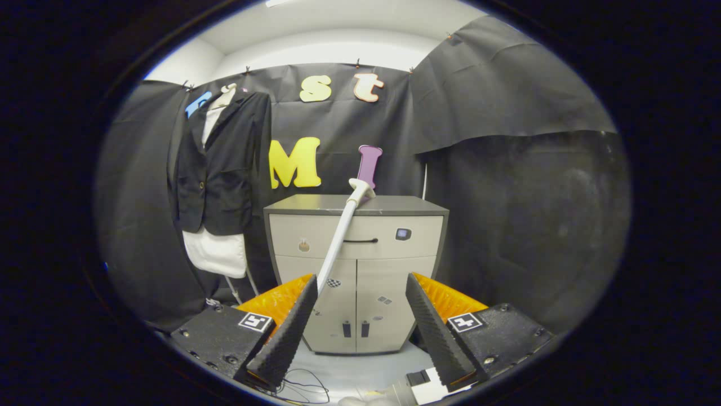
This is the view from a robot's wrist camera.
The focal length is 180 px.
Q1. Estimate how far the white garment steamer wand near (342, 231) lies from the grey cabinet near (394, 225) in the physical scene. Use inches.
A1. around 6.0 inches

Q2. Estimate how far pixel (324, 83) lies from the black jacket near (217, 169) in the physical scene. Use inches.
A2. around 41.1 inches

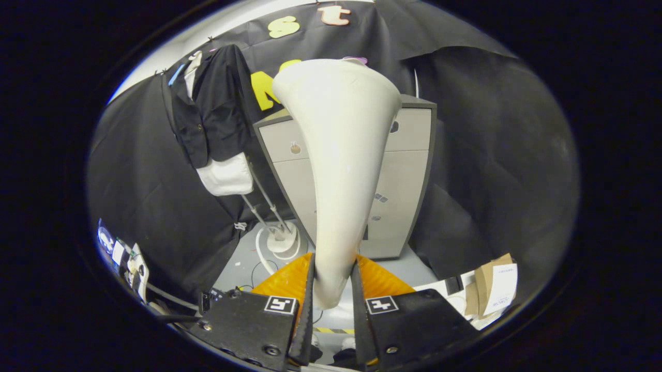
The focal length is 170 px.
Q3. Estimate how far the white shirt near (229, 176) lies from pixel (243, 280) in the physical scene. Use inches.
A3. around 20.3 inches

Q4. Estimate how far pixel (231, 105) lies from pixel (229, 177) in the physical scene. Use inches.
A4. around 6.3 inches

